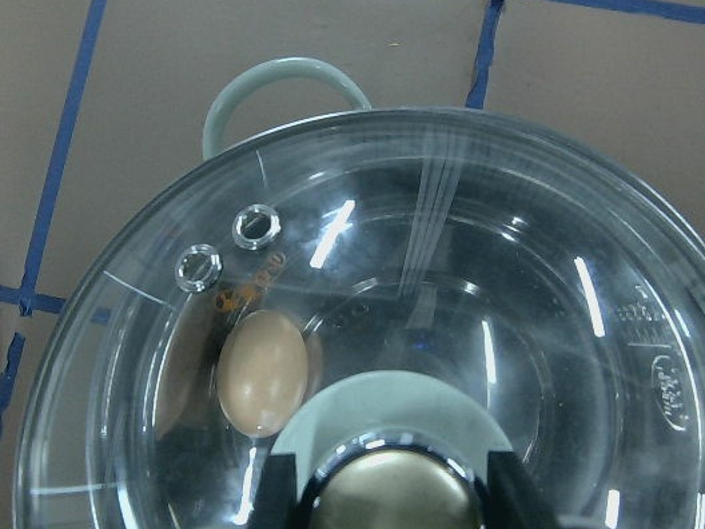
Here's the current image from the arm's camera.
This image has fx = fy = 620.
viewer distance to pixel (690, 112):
344 millimetres
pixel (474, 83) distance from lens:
358 millimetres
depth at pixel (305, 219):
263 millimetres
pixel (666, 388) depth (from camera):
237 millimetres
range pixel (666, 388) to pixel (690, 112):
184 millimetres
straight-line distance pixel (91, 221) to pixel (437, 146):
239 millimetres
